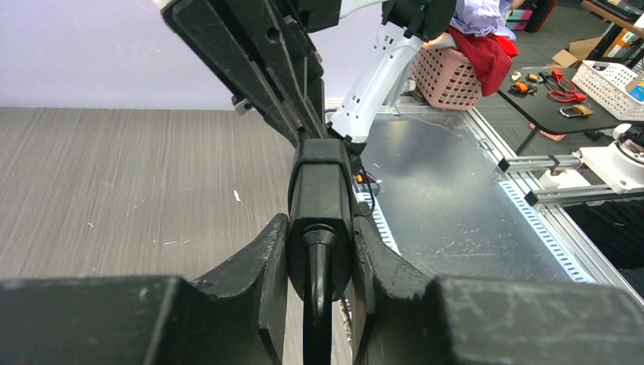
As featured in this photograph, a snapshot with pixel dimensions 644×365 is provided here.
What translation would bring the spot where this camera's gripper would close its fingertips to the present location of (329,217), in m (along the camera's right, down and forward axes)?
(0.005, -0.007, -0.040)

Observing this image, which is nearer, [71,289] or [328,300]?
[71,289]

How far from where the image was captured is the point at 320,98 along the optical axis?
0.241 metres

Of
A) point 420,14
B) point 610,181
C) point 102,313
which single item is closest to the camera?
point 102,313

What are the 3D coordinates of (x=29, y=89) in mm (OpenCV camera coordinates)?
(-635, -207, 707)

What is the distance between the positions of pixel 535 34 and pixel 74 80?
4709 millimetres

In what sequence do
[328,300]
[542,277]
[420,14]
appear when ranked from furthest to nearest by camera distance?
[542,277] > [420,14] > [328,300]

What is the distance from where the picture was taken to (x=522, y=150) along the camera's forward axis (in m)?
1.024

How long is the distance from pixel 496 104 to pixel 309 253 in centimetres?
126.9

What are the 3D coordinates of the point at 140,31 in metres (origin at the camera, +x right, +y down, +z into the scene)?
(-0.375, -0.317, 0.674)

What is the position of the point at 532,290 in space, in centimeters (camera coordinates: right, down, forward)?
(2.2, 1.1, 3.4)

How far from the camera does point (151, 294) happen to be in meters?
0.035

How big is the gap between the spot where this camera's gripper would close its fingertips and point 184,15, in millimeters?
142

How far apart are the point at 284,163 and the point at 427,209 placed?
1.070 ft

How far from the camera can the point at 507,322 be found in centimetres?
3.2

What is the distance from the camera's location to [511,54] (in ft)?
2.903

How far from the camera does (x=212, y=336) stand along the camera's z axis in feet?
0.171

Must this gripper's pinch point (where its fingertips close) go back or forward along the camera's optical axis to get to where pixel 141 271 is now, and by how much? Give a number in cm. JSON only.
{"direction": "forward", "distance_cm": 36.3}

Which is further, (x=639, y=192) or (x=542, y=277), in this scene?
(x=639, y=192)

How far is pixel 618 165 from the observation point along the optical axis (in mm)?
823

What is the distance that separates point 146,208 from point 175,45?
1.197ft

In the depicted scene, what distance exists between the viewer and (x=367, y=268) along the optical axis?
0.087m

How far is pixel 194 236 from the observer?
1.862 ft

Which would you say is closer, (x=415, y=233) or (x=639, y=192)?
(x=415, y=233)

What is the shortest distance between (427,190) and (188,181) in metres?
0.511

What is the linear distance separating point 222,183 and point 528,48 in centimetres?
408.0

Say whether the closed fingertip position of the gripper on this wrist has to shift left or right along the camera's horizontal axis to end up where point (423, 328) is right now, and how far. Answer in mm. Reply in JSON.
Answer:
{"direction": "right", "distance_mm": 17}
